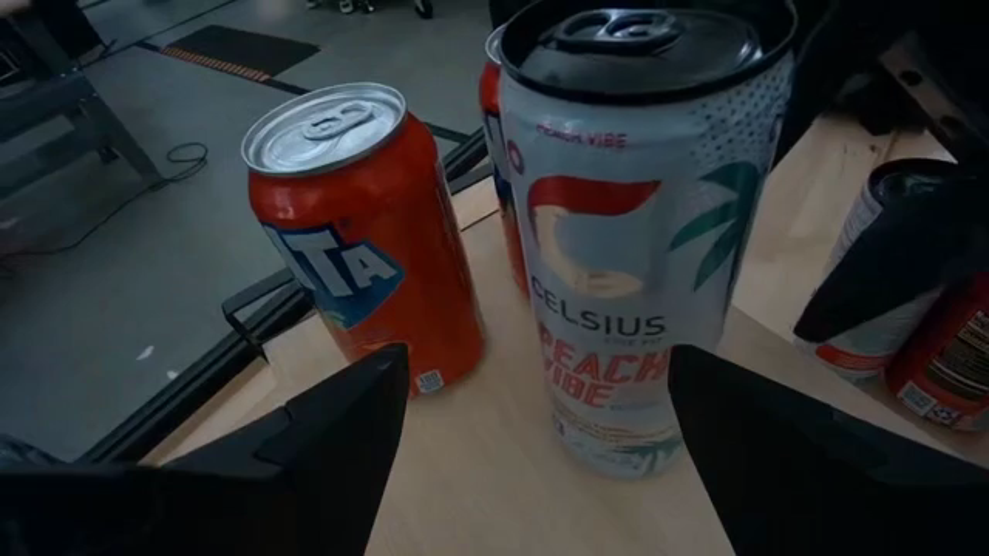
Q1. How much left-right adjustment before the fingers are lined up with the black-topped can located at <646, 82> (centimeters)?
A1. right: 1.6 cm

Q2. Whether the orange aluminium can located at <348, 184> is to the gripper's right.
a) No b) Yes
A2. a

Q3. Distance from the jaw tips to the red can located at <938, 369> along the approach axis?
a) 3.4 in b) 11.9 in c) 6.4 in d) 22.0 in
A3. c

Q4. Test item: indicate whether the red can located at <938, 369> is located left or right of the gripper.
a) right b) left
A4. a

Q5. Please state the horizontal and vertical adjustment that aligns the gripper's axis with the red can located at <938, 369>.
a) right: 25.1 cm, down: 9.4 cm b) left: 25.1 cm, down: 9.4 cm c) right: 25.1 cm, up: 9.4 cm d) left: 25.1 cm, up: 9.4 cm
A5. a

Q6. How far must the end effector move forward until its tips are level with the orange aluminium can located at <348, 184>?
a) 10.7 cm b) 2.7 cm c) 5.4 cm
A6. c

